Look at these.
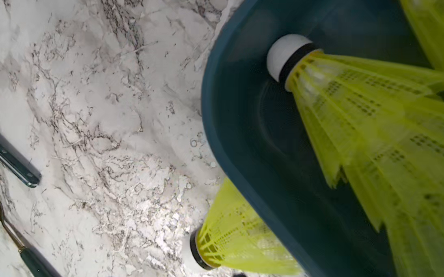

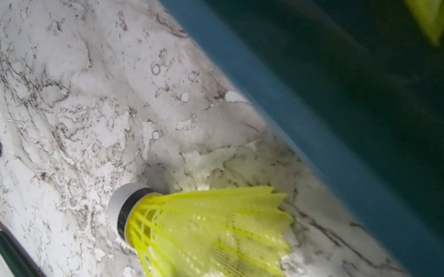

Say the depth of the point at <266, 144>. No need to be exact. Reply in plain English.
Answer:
Maybe 5 inches.
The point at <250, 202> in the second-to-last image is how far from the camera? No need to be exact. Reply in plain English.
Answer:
Depth: 5 inches.
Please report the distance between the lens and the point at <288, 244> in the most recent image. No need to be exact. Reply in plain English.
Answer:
It's about 4 inches away.
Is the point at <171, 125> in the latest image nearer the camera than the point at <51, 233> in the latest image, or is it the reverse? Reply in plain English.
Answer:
The point at <171, 125> in the latest image is closer to the camera.
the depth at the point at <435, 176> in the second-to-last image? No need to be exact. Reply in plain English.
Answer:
Close to 5 inches.
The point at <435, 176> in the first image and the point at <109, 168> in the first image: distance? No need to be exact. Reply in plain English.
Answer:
Around 8 inches, point to point.
